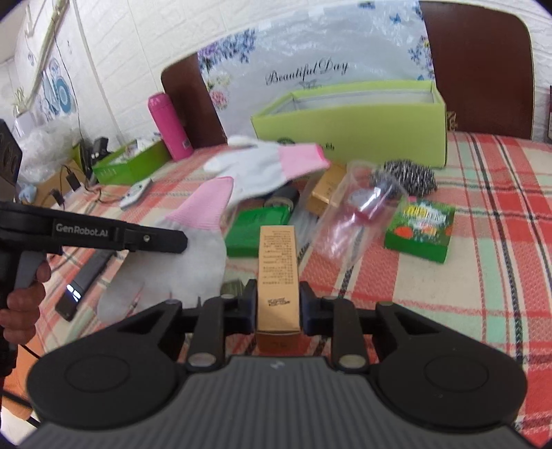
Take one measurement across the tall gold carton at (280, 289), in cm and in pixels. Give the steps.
Physical size ≈ 2.0 cm
Opposite edges: (257, 289), (298, 289)
Size in the image = 298 − 257 = 41 px
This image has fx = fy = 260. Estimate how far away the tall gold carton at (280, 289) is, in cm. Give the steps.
Depth = focal length × physical size ÷ size in the image = 260 × 2.0 ÷ 41 = 12.7 cm
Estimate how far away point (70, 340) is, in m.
0.22
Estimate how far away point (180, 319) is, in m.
0.09
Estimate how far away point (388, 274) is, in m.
0.20
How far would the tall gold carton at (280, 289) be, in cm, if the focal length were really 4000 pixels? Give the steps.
Depth = focal length × physical size ÷ size in the image = 4000 × 2.0 ÷ 41 = 195.1 cm
